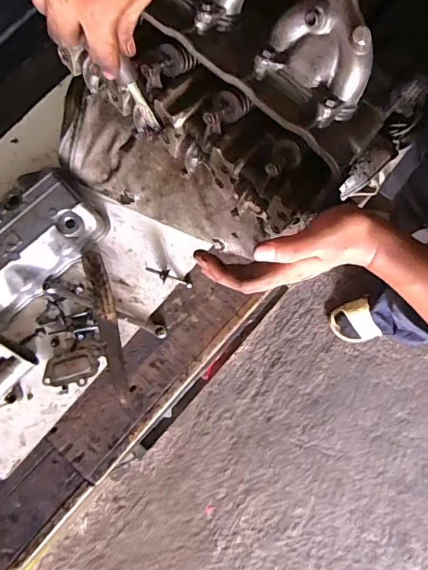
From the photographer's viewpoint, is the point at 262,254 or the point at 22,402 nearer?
the point at 262,254

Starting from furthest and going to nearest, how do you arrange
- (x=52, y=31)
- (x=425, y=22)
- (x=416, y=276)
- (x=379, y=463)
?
(x=379, y=463) > (x=425, y=22) > (x=416, y=276) > (x=52, y=31)

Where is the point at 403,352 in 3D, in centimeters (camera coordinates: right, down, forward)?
(56.1, 17.7, 127.7)

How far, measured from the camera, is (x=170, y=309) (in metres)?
0.681

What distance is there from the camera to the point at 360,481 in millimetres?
1274

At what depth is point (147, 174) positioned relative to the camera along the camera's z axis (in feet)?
2.071

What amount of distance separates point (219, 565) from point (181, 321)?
2.975ft

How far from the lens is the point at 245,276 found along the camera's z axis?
0.362m

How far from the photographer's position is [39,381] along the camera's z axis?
678 millimetres

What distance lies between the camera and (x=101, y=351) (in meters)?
0.662

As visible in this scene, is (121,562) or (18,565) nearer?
(18,565)

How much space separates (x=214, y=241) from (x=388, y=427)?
916 mm

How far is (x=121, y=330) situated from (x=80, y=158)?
25.3cm

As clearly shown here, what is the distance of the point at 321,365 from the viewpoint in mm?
1305

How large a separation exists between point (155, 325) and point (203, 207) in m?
0.184

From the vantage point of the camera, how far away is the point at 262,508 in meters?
1.301

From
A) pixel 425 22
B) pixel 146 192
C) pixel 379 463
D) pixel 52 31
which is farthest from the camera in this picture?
pixel 379 463

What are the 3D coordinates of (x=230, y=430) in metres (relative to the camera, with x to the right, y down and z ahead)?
(0.065, 0.373, 1.311)

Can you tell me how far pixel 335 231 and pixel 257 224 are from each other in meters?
0.304

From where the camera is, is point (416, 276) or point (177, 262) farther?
point (177, 262)

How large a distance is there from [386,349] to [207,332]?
80.0 cm

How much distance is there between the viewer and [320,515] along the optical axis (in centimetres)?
128.2

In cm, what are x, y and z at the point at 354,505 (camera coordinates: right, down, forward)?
(39.5, 56.6, 127.4)
